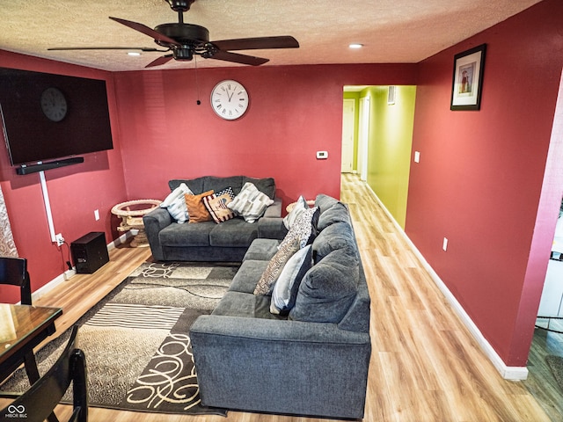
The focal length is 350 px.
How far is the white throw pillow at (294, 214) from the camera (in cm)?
332.9
